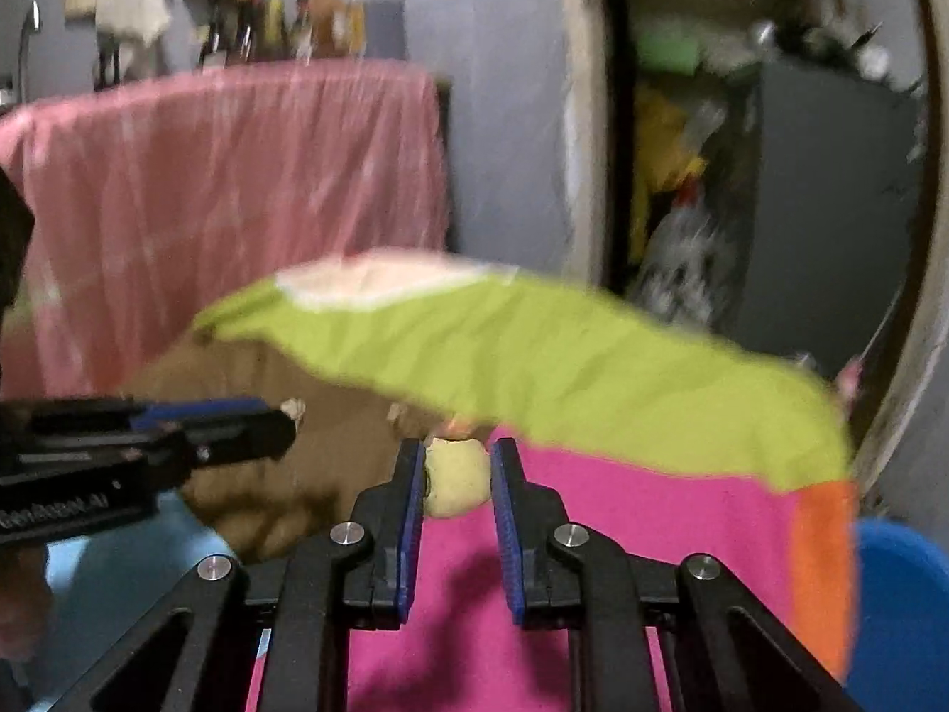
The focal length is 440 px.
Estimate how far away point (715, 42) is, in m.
1.235
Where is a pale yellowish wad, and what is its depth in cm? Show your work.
Position in the image: (453, 476)
Edge pixels: (457, 439), (457, 516)
Span in pixels = 516 − 439 = 77 px
Actual span ≈ 2.2 cm
Distance from the camera = focal length × actual span / span in pixels = 440 × 2.2 / 77 = 12.6 cm
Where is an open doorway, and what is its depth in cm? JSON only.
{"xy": [760, 113], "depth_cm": 69.7}
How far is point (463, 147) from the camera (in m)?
0.720
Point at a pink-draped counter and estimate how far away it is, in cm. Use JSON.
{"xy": [229, 177], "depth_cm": 36.5}
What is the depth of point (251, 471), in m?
0.208
